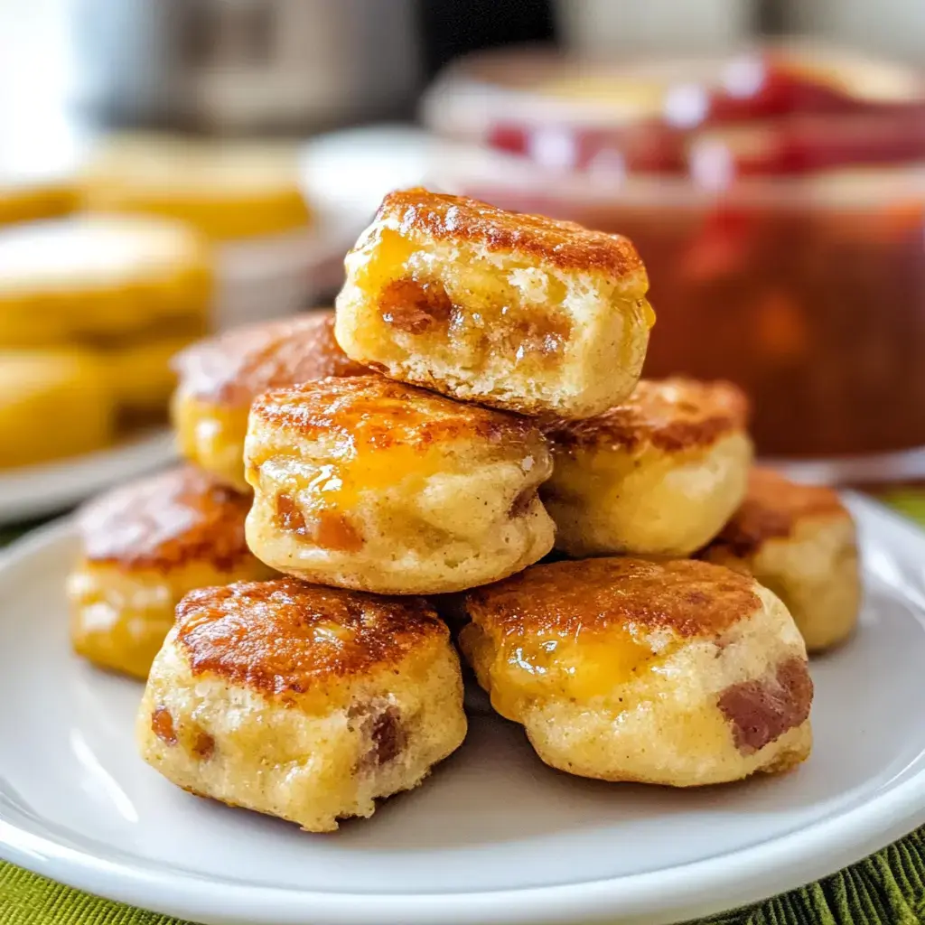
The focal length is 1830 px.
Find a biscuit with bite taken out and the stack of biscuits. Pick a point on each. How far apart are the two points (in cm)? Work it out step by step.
Biscuit with bite taken out: pixel (497, 305), depth ≈ 29.6 cm
Stack of biscuits: pixel (459, 538), depth ≈ 29.4 cm
Gap across the image ≈ 3.8 cm
Depth gap = 29.6 - 29.4 = 0.2 cm
Distance = √(gap across the image² + depth gap²) = √(3.8² + 0.2²) = 3.8 cm
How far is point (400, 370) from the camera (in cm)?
30.4
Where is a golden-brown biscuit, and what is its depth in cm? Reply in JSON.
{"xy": [643, 669], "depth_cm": 28.8}
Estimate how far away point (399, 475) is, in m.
0.288
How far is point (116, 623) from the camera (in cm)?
34.0
